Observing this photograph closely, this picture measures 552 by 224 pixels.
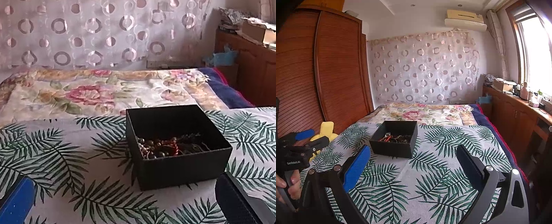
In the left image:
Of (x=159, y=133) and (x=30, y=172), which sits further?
(x=159, y=133)

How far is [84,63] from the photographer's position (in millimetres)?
2114

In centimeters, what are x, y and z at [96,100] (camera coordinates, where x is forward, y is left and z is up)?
(113.9, 21.1, 5.7)

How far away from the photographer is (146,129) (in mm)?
375

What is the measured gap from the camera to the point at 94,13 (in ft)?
6.28

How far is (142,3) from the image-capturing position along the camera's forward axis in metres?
1.95

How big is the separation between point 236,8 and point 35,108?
221.1cm

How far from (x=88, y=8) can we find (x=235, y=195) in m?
2.10

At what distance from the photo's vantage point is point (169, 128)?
0.38 meters

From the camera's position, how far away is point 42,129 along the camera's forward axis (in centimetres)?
40.4

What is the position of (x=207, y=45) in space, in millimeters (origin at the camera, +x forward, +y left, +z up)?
(2239, -734, 696)

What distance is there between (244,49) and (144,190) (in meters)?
1.90

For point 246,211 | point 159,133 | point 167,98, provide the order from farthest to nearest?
point 167,98 > point 159,133 > point 246,211

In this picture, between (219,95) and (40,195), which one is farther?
(219,95)

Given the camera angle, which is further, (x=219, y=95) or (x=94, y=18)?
(x=94, y=18)

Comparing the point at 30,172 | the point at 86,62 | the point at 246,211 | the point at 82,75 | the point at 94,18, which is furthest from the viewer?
the point at 86,62

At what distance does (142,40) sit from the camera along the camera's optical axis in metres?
2.12

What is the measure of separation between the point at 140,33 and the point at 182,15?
17.85 inches

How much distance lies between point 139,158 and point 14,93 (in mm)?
1035

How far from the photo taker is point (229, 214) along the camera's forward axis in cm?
9.1

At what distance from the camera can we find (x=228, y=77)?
192.2 cm

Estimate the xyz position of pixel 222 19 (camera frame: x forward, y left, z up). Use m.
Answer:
(2.119, -0.898, 0.969)

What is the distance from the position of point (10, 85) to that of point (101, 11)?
1.14 m
